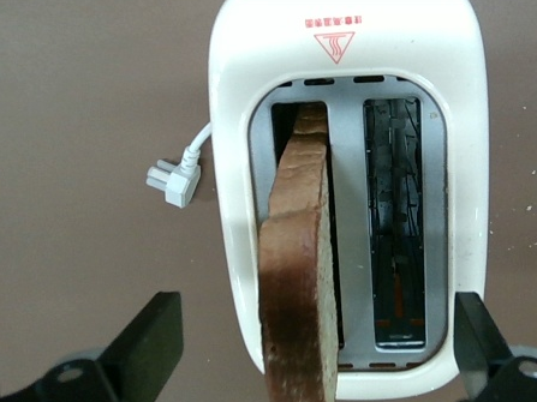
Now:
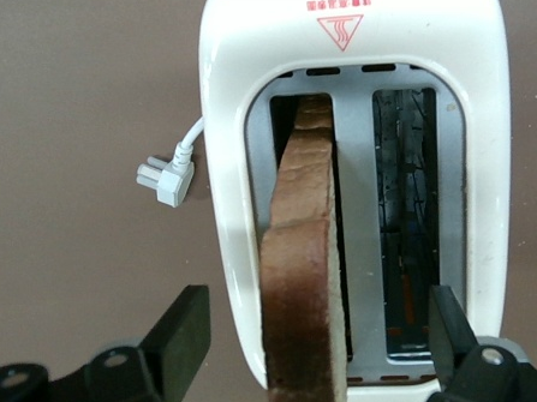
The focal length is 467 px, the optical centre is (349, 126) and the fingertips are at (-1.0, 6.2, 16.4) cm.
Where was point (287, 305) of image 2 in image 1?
[281, 282]
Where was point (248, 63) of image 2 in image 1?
[252, 73]
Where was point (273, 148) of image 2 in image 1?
[273, 150]
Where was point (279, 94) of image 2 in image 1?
[279, 101]
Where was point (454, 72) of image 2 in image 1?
[436, 84]
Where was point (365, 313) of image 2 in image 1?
[356, 304]
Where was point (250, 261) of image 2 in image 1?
[251, 252]
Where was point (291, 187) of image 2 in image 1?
[288, 184]
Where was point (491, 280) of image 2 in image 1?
[471, 274]
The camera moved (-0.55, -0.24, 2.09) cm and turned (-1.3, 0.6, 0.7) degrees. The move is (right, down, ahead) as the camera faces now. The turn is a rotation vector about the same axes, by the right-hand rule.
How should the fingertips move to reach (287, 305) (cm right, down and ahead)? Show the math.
In image 1: (281, 282)
Lens distortion: small
With the camera's turn undone = (281, 282) rotated by (1.3, -0.6, -0.7) degrees = (278, 271)
Shift in y = 271 - 305 = -34 px
Pixels from centre = 271 - 126 = 145 px
Depth = (focal length × move down - pixels from centre × move ahead) / shift = (467 × (-0.24) - 145 × 2.09) / (-34) = (-112.08 - 303.05) / (-34) = -415.13 / (-34) = 12.2 cm
Right of the camera = (x - centre x) × depth / focal length = (287 - 349) × 12.2 / 467 = -1.6 cm
Down from the camera = (y - centre y) × depth / focal length = (305 - 126) × 12.2 / 467 = 4.7 cm
From the fingertips = (right, down, depth) - fingertips = (-1.6, 4.7, 12.2) - (-1.0, 6.2, 16.4) = (-0.6, -1.5, -4.2) cm
Between the fingers? no
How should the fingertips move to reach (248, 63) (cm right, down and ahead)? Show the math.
In image 1: (252, 73)
Lens distortion: small
With the camera's turn undone = (252, 73) rotated by (1.3, -0.6, -0.7) degrees = (246, 63)
Shift in x = 246 - 248 = -2 px, too small to triangulate
Depth ≈ 18.0 cm
Right of the camera = (x - centre x) × depth / focal length = (248 - 349) × 18.0 / 467 = -3.9 cm
Down from the camera = (y - centre y) × depth / focal length = (63 - 126) × 18.0 / 467 = -2.4 cm
From the fingertips = (right, down, depth) - fingertips = (-3.9, -2.4, 18.0) - (-1.0, 6.2, 16.4) = (-2.9, -8.6, 1.6) cm
Between the fingers? no
